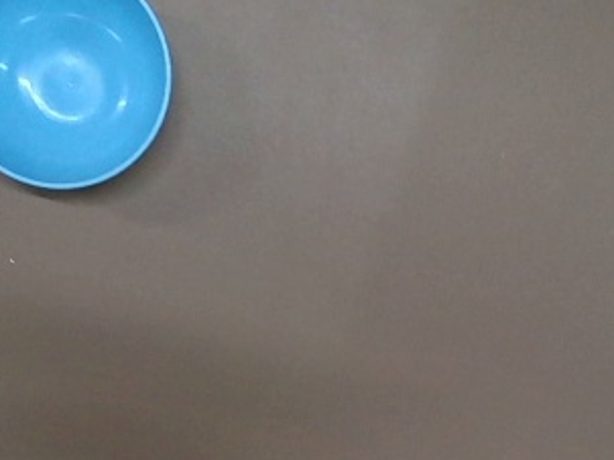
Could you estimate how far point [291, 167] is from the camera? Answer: 550 millimetres
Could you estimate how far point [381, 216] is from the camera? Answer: 561 millimetres
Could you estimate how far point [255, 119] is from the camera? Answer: 544 millimetres
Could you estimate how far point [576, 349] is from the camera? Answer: 589 millimetres
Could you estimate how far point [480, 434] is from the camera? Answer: 585 millimetres
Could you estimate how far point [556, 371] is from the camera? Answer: 589 millimetres
